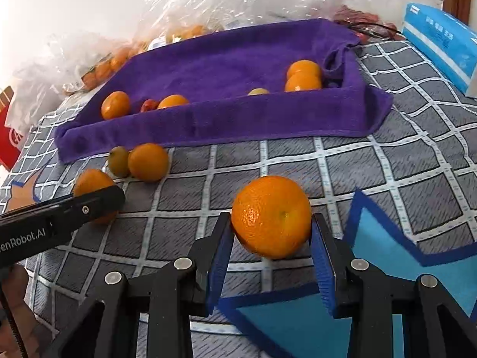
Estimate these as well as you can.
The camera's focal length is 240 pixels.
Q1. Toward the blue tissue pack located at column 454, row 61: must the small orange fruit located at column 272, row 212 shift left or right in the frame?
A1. right

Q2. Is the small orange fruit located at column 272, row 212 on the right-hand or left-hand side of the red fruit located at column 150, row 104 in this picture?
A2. right

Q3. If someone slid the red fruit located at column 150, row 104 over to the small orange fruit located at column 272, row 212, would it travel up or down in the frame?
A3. down

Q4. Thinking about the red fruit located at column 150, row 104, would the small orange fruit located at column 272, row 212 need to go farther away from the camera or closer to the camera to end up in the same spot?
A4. farther

